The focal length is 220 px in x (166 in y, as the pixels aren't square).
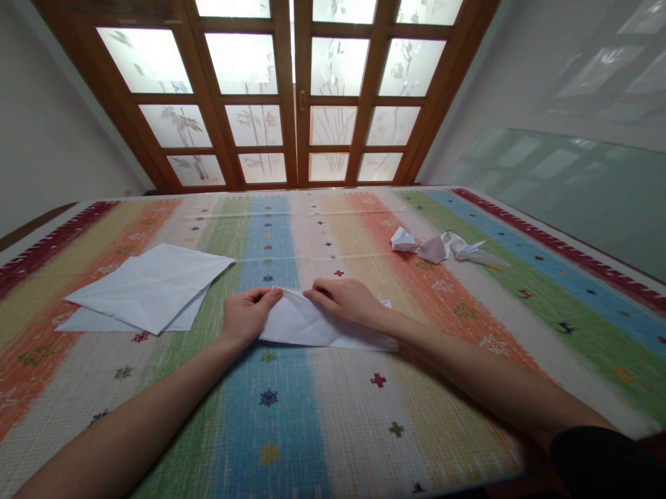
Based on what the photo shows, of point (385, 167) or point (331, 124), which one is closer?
point (331, 124)

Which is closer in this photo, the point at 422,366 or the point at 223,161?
the point at 422,366

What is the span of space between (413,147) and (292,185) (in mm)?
1205

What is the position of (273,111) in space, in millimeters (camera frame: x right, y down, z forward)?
(-464, -1413, 1636)

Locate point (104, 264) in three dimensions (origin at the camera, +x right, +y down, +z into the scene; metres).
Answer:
(-0.501, 0.044, 0.421)

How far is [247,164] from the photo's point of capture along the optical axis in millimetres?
1928

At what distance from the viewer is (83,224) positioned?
21.09 inches

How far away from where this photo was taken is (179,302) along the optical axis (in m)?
0.350

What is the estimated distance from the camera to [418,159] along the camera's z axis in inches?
86.61

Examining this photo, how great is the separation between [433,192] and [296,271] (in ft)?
2.281

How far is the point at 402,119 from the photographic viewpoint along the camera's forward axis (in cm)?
186.1

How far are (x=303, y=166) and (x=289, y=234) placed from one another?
1.839 metres

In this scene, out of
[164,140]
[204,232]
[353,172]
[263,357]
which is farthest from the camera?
[353,172]

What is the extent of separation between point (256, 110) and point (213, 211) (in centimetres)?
159.2

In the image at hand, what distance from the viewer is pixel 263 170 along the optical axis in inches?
79.64

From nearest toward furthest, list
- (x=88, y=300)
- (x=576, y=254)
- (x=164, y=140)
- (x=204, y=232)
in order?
(x=88, y=300)
(x=204, y=232)
(x=576, y=254)
(x=164, y=140)

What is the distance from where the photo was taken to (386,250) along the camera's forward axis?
1.758ft

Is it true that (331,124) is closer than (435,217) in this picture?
No

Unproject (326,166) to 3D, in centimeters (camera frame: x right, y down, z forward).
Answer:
(-6.9, -108.5, 213.7)

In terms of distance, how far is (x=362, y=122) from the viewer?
1.811 meters

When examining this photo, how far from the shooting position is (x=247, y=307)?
0.280 meters

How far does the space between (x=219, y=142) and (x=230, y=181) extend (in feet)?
1.504

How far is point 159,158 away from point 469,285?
245.9 centimetres
